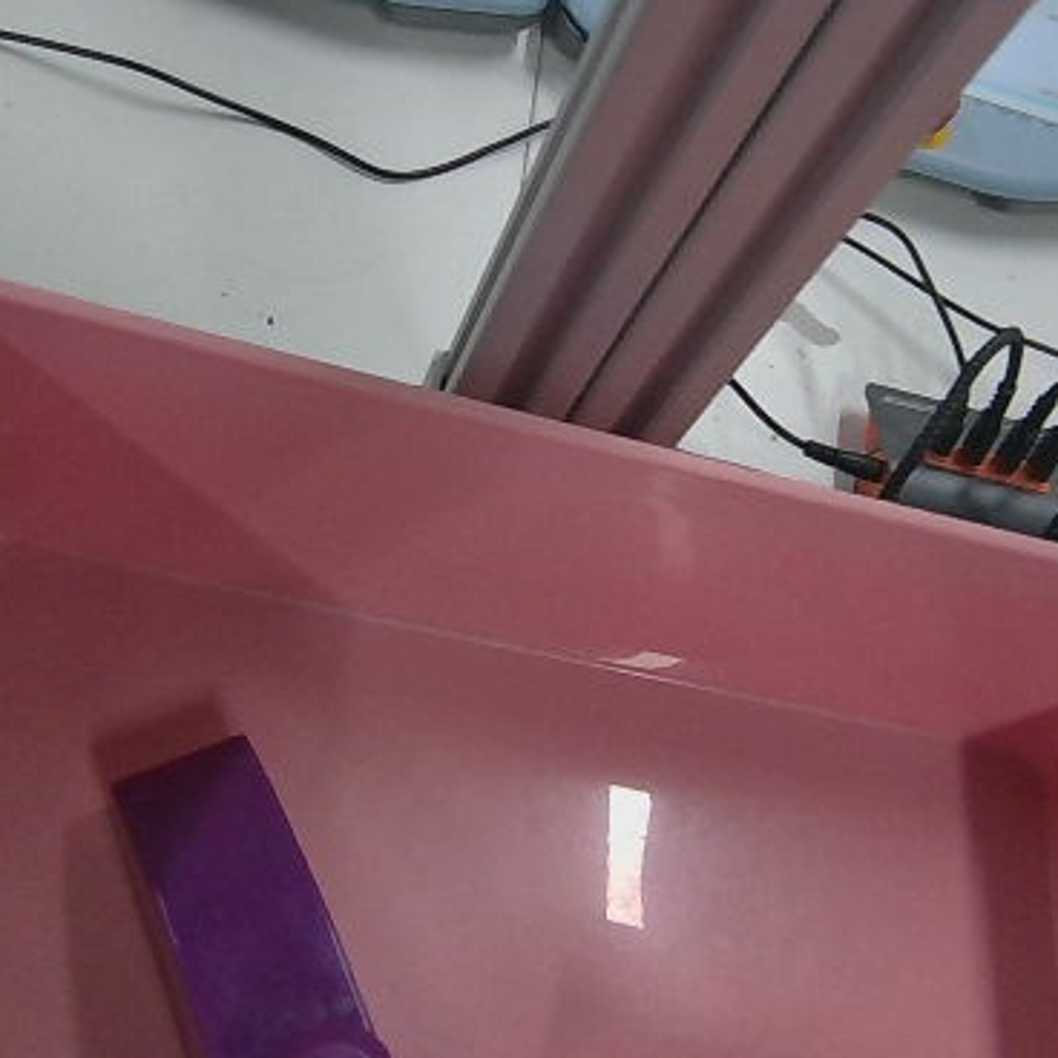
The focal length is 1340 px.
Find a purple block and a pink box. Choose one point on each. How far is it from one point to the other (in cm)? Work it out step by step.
Purple block: at (263, 984), depth ≈ 26.5 cm
Pink box: at (665, 754), depth ≈ 35.6 cm
Difference in the image plane ≈ 8.9 cm
Depth difference = 35.6 - 26.5 = 9.1 cm
Total distance = √(difference in the image plane² + depth difference²) = √(8.9² + 9.1²) = 12.7 cm
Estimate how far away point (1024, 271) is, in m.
0.659
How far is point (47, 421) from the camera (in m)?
0.287
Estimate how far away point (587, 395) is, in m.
0.333
